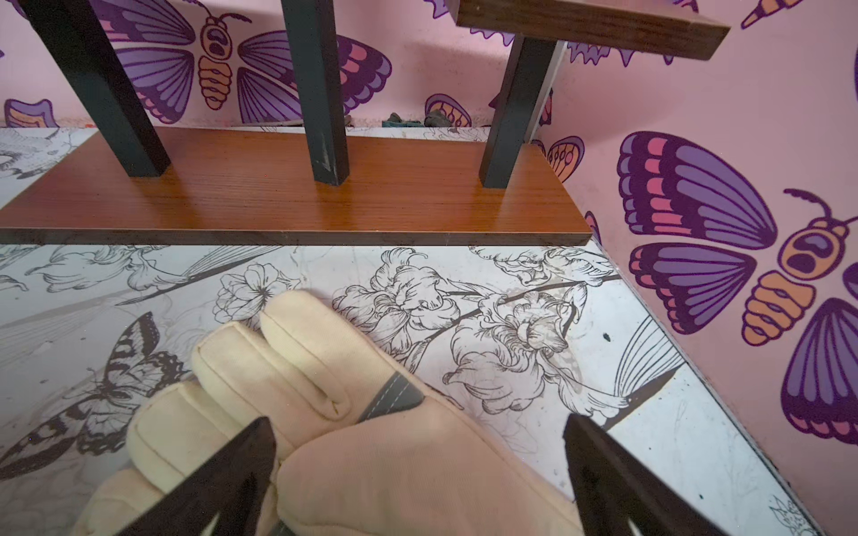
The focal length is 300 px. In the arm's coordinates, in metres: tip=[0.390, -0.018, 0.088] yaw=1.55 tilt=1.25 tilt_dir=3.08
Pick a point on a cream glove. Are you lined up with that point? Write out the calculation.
Cream glove: at (394, 463)
Where the gripper would land, going straight down: (409, 479)
Error right in the picture ≈ -0.007 m
Error up in the picture ≈ 0.006 m
Picture right, in the arm's axes = (cos(yaw), sin(yaw)) = (cos(1.55), sin(1.55)) = (0.021, 1.000)
Picture up, in the arm's axes = (-sin(yaw), cos(yaw)) = (-1.000, 0.021)
Move = error right × picture right + error up × picture up = -0.007 × (0.021, 1.000) + 0.006 × (-1.000, 0.021) = (-0.006, -0.007) m
Target = tip + move = (0.390, -0.018) + (-0.006, -0.007) = (0.384, -0.025) m
Distance to move = √((-0.006)² + (-0.007)²) = 0.009 m
Lined up (within 0.02 m)? 0.009 < 0.02, so yes
